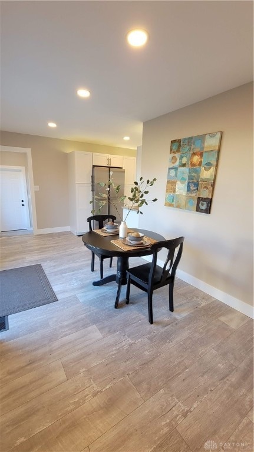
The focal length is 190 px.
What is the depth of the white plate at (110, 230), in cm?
249.0
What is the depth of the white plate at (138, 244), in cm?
205.3
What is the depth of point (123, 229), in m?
2.291
